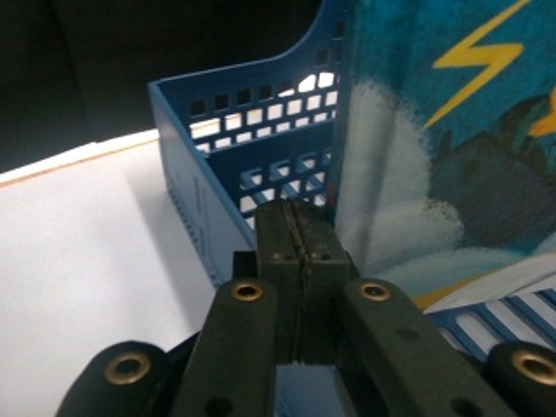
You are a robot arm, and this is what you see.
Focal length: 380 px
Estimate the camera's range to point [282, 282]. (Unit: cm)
About 7.8 cm from the camera.
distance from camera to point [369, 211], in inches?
Roughly 3.6 in.
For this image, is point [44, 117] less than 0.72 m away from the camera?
No
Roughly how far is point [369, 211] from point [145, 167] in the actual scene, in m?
roughly 0.256 m
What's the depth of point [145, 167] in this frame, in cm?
I'd say 30.8 cm.
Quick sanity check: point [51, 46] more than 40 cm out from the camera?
Yes
